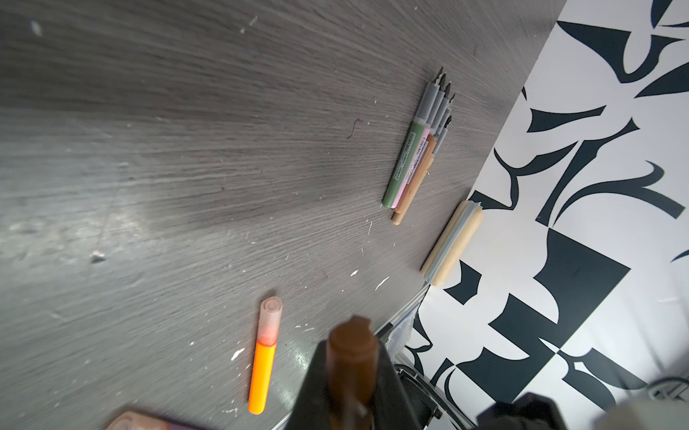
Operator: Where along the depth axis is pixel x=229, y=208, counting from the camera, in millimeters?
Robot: about 135 mm
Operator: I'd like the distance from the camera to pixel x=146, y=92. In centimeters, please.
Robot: about 8.8 cm
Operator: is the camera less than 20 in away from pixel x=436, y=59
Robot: yes
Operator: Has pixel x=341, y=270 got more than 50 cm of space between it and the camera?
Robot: no
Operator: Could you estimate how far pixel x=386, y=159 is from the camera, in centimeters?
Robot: about 22.8 cm
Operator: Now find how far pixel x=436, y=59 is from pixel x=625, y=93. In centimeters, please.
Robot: about 47.0 cm
